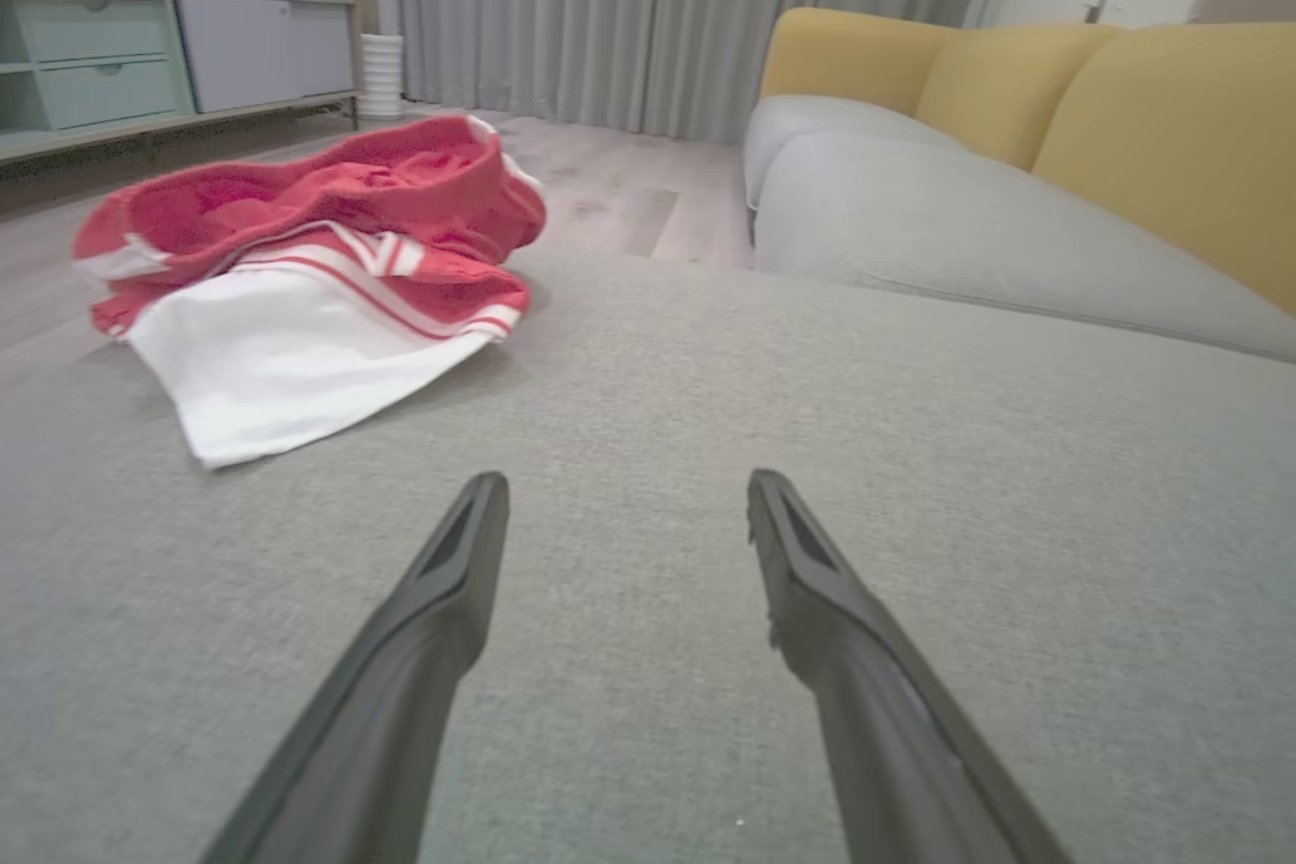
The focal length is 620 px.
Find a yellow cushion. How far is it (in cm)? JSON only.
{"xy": [1241, 129], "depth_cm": 84.0}
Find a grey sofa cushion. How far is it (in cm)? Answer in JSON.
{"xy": [890, 215], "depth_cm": 75.5}
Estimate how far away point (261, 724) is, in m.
0.16
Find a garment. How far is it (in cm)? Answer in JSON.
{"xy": [309, 284], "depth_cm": 26.7}
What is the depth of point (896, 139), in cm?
137.6
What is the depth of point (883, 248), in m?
0.68
